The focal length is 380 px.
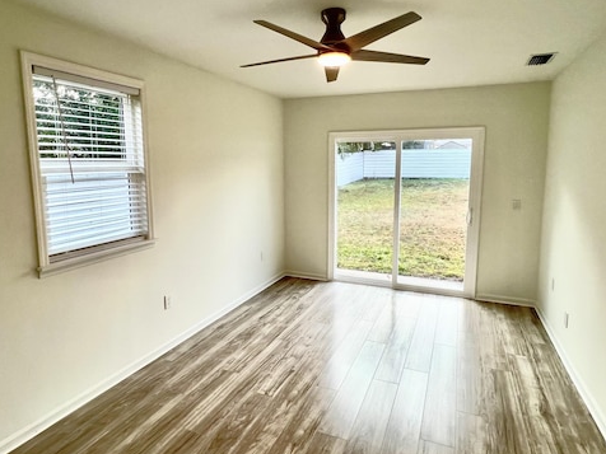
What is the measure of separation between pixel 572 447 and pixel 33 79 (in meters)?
3.66

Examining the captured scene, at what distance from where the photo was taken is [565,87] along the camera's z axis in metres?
3.29

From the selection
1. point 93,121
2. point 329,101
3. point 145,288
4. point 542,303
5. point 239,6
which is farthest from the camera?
point 329,101

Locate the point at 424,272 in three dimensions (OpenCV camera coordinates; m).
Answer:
(1.52, 0.56, 4.74)

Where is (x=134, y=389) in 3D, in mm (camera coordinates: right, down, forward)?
(-1187, 1141, 2682)

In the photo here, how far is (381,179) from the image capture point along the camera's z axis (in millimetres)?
4722

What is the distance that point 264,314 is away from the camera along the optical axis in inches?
157

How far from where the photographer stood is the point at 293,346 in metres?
3.29

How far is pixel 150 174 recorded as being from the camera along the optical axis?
2928mm

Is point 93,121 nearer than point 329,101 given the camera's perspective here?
Yes

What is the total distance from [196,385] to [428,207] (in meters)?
3.23

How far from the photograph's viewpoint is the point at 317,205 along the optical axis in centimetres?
505

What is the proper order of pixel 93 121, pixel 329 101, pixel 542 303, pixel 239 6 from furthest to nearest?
pixel 329 101 → pixel 542 303 → pixel 93 121 → pixel 239 6

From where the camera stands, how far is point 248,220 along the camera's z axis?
4368 millimetres

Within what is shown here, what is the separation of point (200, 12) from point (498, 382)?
3156mm

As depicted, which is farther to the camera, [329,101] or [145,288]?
[329,101]

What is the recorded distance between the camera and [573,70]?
10.1 ft

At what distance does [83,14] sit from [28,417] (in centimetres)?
238

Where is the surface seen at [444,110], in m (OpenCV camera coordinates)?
(1.61, -1.34, 4.26)

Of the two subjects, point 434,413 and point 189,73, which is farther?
point 189,73

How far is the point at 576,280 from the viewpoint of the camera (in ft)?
9.35

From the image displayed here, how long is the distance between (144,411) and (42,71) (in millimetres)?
2163

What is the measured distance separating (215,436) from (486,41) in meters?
3.15
